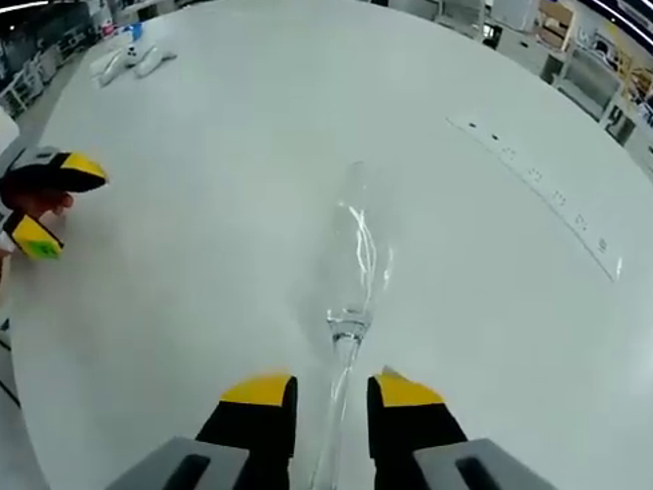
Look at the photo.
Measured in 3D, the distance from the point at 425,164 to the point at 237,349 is 24 cm.
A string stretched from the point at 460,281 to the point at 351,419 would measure 13 cm.
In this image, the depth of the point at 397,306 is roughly 18 cm.
